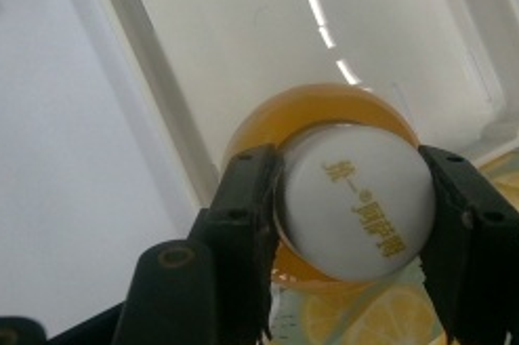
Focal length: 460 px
Do you know how wide the white cap near x=354, y=215 is? [mm] No need to be exact. -> 32 millimeters
Can you tell how far the white tray near x=272, y=1 is from the camera? [mm] No need to be exact. -> 262 millimeters
Straight-line distance, the white tray near x=272, y=1 to the white cap near x=354, y=215? [mm] No need to be exact. -> 201 millimeters
Give the depth of the white cap near x=354, y=215 relative to the camera. [mm] No need to be exact. -> 93 millimeters
